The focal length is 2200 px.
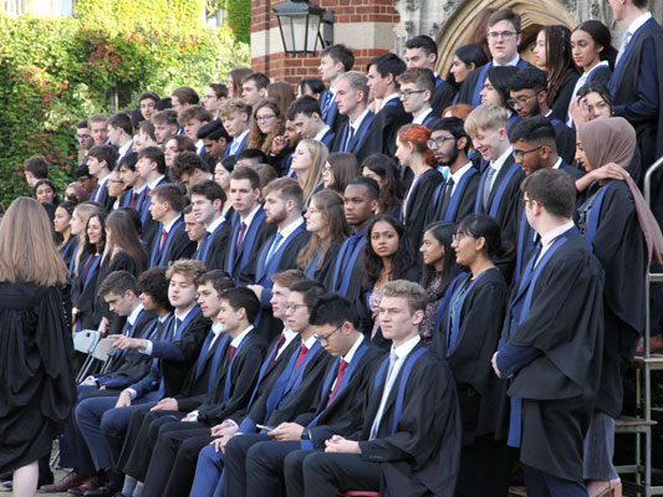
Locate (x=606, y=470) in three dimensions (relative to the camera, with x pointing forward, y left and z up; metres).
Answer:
(11.35, -1.42, -1.15)

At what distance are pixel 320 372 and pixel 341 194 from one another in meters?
2.49

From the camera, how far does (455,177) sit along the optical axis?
14.5 metres

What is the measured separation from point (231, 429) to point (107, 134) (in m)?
13.3

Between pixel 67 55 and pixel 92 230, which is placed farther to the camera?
pixel 67 55

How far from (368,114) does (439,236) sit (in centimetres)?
524

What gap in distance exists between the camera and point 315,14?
24107 mm

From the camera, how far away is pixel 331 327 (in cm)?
1297

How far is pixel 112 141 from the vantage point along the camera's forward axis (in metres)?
25.9

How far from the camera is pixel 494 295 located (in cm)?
1223

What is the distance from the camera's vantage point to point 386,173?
50.2 feet

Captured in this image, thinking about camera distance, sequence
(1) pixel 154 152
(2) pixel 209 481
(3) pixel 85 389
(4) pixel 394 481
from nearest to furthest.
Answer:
1. (4) pixel 394 481
2. (2) pixel 209 481
3. (3) pixel 85 389
4. (1) pixel 154 152

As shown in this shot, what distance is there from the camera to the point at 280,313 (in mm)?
14559

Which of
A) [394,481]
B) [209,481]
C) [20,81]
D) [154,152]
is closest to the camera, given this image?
[394,481]

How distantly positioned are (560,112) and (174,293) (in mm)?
3328

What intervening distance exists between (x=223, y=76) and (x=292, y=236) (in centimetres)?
3878

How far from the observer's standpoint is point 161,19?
53.6 metres

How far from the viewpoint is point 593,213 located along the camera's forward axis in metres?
11.8

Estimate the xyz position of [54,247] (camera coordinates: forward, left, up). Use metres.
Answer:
(13.93, 1.76, 0.00)

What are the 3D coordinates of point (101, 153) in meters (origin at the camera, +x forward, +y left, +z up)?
(23.97, 2.51, 1.04)

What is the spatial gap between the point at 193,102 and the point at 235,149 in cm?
385

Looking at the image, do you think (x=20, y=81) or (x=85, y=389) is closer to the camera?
(x=85, y=389)

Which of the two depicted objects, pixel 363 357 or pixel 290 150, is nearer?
pixel 363 357
